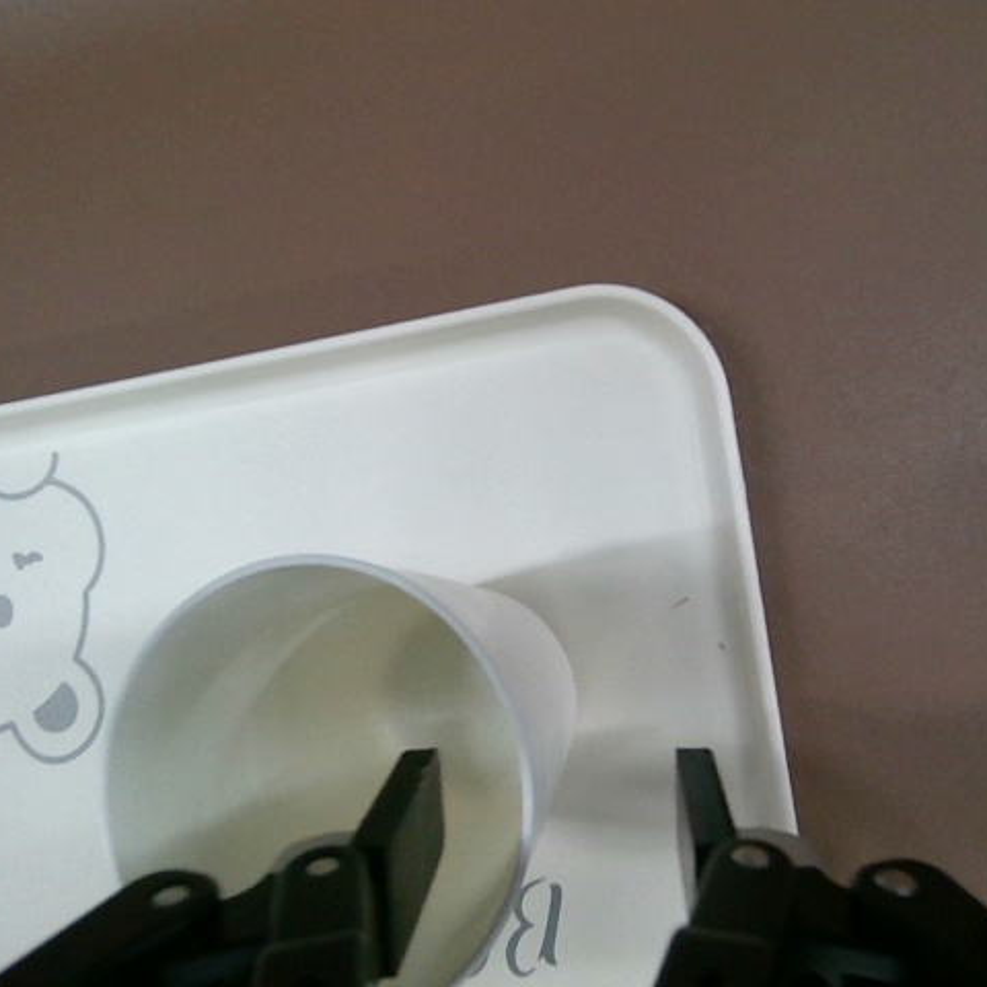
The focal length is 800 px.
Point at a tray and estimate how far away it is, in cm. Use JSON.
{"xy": [535, 451], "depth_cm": 21.1}
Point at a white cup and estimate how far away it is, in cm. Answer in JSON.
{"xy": [276, 700], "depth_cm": 16.8}
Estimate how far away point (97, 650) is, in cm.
23.1
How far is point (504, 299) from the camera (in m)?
0.218
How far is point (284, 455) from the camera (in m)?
0.224
